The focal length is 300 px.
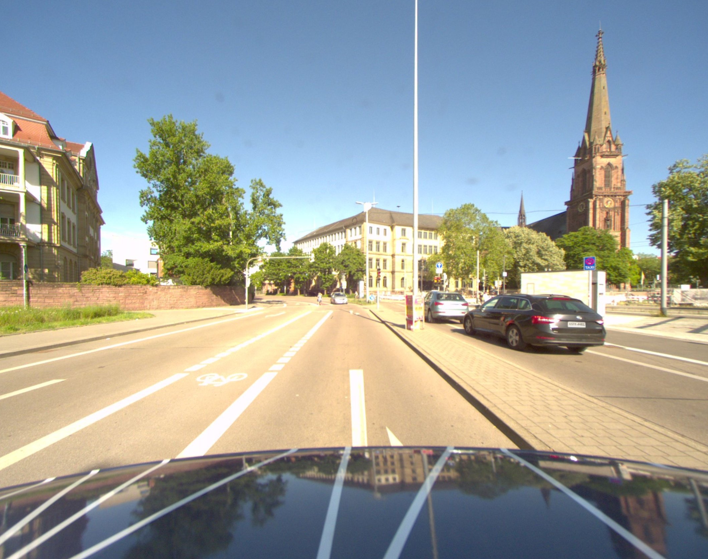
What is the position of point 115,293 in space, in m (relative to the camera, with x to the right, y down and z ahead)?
(-18.79, 1.11, 23.49)

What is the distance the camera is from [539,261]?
62.4 m

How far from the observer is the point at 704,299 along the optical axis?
1229 inches

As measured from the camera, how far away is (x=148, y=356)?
8.40 meters

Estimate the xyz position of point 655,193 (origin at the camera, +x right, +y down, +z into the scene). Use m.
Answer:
(44.30, -12.61, 46.08)

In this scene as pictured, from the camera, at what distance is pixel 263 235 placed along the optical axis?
117ft

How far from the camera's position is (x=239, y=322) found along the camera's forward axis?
58.4 ft

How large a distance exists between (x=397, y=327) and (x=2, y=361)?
12337mm

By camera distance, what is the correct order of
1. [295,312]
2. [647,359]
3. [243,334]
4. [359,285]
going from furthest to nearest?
[359,285] > [295,312] > [243,334] > [647,359]

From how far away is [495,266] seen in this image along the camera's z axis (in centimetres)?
6216

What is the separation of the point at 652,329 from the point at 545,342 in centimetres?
1128

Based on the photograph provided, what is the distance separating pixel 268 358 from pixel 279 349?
134cm

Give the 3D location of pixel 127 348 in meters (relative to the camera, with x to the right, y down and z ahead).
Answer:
(-7.39, 2.27, 9.62)

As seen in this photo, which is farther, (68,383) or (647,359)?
(647,359)

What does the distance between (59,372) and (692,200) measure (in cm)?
6369

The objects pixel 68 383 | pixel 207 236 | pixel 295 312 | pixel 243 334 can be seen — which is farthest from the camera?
pixel 207 236

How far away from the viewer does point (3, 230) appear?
85.2 feet

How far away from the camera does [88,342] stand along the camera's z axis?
34.5 ft

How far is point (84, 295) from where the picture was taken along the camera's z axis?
2194 centimetres

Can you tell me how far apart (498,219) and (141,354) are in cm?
6803

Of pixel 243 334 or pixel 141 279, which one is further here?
pixel 141 279

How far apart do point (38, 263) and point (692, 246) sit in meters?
78.4

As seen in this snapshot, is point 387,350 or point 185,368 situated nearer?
point 185,368
